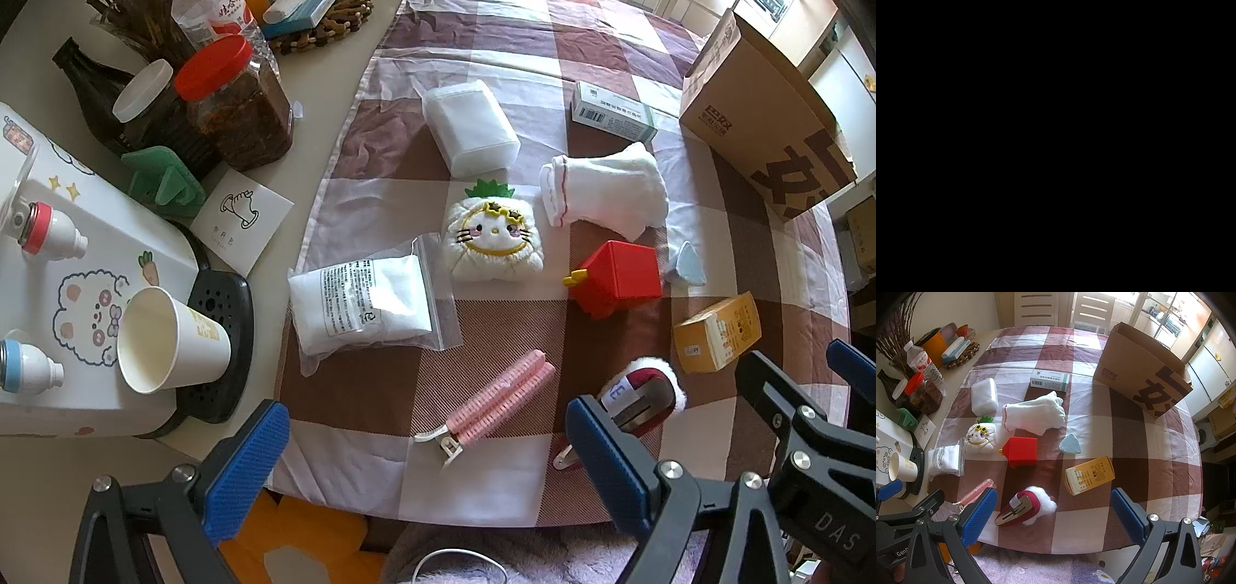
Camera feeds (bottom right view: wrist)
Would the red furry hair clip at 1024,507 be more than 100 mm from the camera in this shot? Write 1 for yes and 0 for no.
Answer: 1
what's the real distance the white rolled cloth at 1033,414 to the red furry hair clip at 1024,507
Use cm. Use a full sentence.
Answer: The distance of the white rolled cloth at 1033,414 from the red furry hair clip at 1024,507 is about 16.9 cm.
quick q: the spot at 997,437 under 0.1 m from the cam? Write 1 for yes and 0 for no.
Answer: 0
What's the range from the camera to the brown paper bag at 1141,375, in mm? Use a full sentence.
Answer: Looking through the camera, the brown paper bag at 1141,375 is about 236 mm away.
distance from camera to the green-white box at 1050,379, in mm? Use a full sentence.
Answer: Along the camera's viewing axis, the green-white box at 1050,379 is 296 mm out.
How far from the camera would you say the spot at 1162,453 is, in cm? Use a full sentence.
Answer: Along the camera's viewing axis, the spot at 1162,453 is 29.1 cm out.
